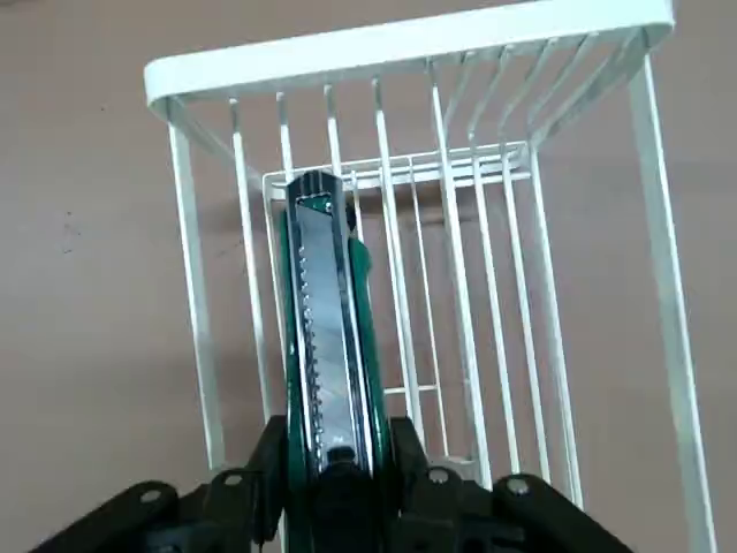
Work out how much farther point (373, 309) lies from the camera than point (134, 527) does. Say it as you would aloud.
=> Twenty-two centimetres.
Estimate how far from the lens point (121, 160) is. Say it as you would aloud.
=> Thirty-three centimetres.
Compute the depth of point (591, 279) in camera coordinates. Say it as you would aloud.
=> Thirty-one centimetres.
How far apart are point (134, 527) and point (66, 517) in real space, point to point? Say it as you would aloud.
=> Thirty-one centimetres.
